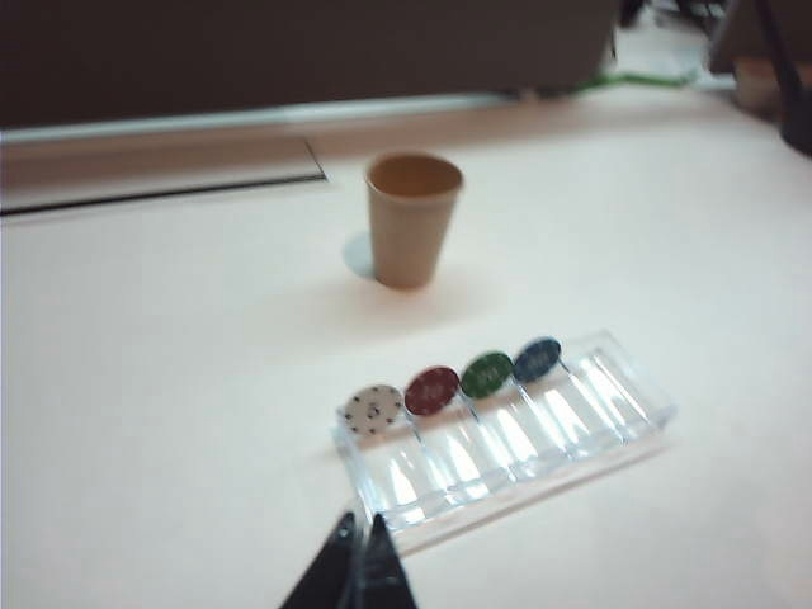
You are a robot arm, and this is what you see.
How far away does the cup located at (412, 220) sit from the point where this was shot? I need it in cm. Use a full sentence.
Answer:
Seen from the camera, the cup located at (412, 220) lies at a depth of 41.1 cm.
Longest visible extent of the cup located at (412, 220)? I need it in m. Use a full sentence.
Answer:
The length of the cup located at (412, 220) is about 0.107 m.
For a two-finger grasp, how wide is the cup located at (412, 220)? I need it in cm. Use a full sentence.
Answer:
Edge to edge, the cup located at (412, 220) spans 6.1 cm.
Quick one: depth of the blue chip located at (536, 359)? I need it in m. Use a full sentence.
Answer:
Seen from the camera, the blue chip located at (536, 359) lies at a depth of 0.391 m.
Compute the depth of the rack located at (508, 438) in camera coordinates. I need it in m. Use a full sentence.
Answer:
The distance between the lens and the rack located at (508, 438) is 0.367 m.
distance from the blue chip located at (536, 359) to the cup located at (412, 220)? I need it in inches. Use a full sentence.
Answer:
The direct distance between the blue chip located at (536, 359) and the cup located at (412, 220) works out to 5.1 in.
